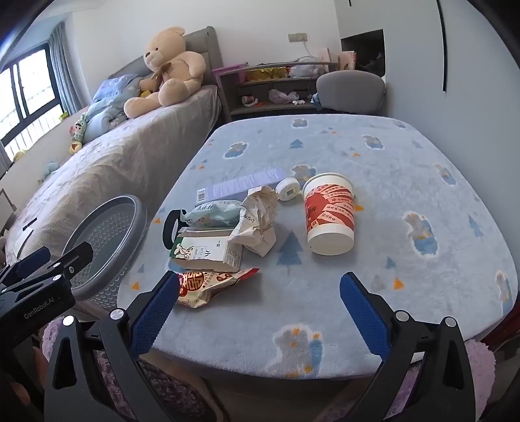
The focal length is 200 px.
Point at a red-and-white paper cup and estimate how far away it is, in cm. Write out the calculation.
Position in the image: (327, 192)
Endpoints: (328, 172), (329, 255)
Apparent span = sqrt((329 - 328)^2 + (255 - 172)^2) = 83 px
Real span: about 10.0 cm
Distance = focal length * real span / apparent span = 200 * 10.0 / 83 = 24.1 cm
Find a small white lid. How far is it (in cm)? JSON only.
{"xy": [288, 188], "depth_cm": 29.3}
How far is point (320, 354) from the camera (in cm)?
15.3
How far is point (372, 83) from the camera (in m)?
0.67
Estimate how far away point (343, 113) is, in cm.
87.6
